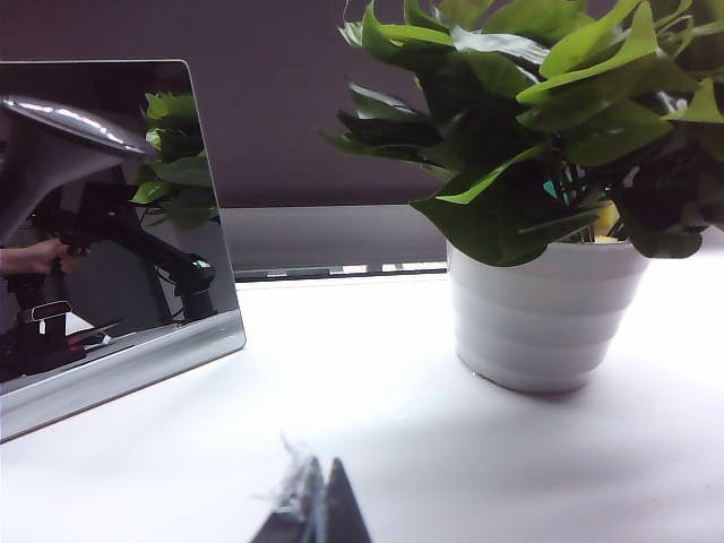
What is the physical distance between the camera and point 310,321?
490mm

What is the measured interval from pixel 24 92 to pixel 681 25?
1.268ft

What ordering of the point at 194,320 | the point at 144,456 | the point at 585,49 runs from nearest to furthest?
the point at 585,49
the point at 144,456
the point at 194,320

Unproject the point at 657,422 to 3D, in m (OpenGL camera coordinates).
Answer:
(0.205, -0.107, -0.369)

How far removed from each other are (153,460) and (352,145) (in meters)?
0.233

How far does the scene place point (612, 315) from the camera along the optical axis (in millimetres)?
359

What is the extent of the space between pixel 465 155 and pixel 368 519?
0.208 meters

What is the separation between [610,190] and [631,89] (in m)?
0.073

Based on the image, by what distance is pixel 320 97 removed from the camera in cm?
61.4

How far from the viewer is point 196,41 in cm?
57.9

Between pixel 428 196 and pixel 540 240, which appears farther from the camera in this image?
pixel 428 196

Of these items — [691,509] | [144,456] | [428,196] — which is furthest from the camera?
[428,196]

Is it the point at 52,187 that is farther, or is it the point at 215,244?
the point at 215,244

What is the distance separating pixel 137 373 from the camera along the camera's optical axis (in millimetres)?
389

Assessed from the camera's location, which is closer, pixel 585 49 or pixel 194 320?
pixel 585 49

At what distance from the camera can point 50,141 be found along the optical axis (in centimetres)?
18.5

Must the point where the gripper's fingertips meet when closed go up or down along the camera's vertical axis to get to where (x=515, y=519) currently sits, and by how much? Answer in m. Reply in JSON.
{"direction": "down", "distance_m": 0.101}

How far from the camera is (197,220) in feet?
1.343

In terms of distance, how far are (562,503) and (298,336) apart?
25.4 centimetres

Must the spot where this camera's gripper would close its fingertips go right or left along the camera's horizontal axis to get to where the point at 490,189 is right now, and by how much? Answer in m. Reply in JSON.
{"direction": "right", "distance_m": 0.071}

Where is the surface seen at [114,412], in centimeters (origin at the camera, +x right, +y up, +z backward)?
(-18.3, -9.9, -36.8)

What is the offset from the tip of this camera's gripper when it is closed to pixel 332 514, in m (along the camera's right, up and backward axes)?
(-0.013, -0.098, -0.194)

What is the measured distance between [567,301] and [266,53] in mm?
441

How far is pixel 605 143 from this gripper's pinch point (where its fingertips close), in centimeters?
18.8

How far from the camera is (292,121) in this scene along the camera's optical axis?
2.054 feet

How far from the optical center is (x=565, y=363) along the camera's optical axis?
37.9 cm

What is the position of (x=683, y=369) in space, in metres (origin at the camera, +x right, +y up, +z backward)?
(0.261, -0.081, -0.432)
